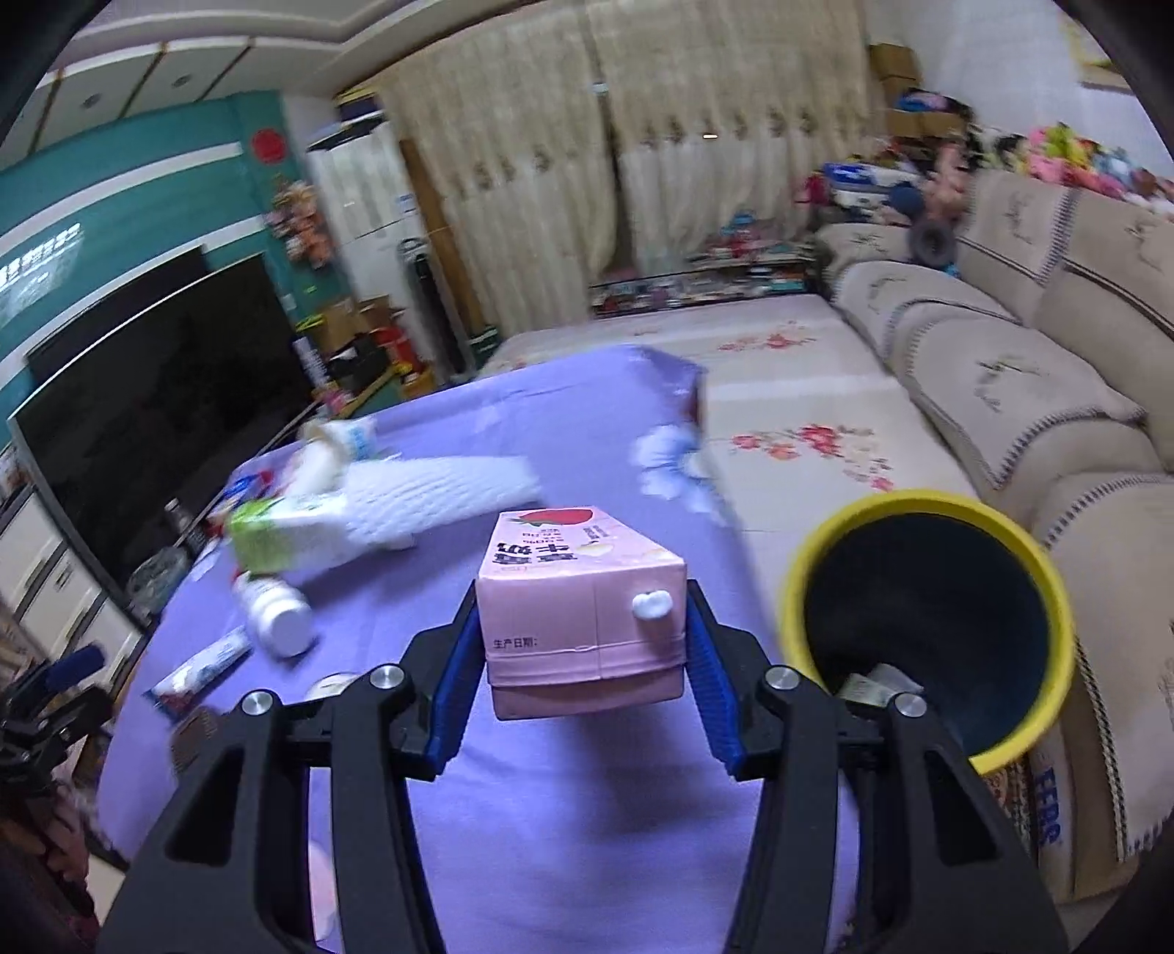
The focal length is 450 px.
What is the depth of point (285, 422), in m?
1.730
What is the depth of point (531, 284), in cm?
265.6
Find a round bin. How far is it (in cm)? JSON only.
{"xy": [932, 624], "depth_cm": 30.5}
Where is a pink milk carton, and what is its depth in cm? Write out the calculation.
Pixel: (580, 610)
Edges: (479, 618), (686, 602)
Size in pixels = √((686 - 479)² + (618 - 602)²) = 208 px
Physical size ≈ 4.9 cm
Distance = focal length · physical size / size in pixels = 450 · 4.9 / 208 = 10.6 cm
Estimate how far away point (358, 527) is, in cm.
27.7
